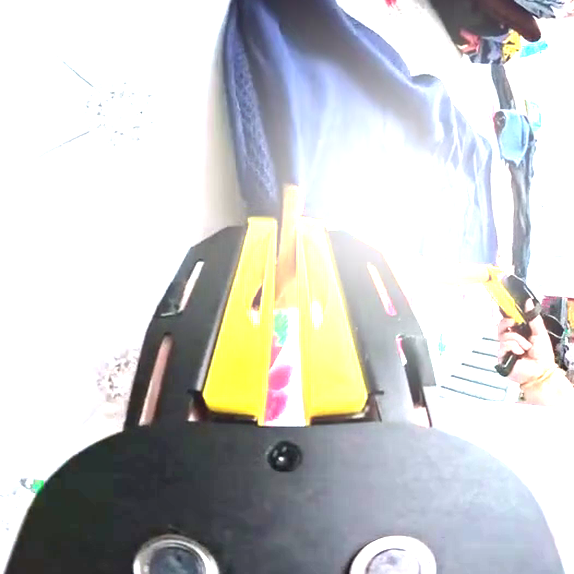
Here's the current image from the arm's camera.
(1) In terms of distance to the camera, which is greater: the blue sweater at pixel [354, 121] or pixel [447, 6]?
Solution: That would be pixel [447, 6].
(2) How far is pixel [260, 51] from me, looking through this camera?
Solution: 5.5 in or so.
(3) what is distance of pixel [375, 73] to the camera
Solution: It's about 7.9 in away.
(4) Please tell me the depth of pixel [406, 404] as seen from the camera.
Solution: It's roughly 2.6 in from the lens.
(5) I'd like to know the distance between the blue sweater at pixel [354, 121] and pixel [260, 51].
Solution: Around 3.9 in.
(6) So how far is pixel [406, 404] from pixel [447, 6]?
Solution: About 21.6 in, straight-line.
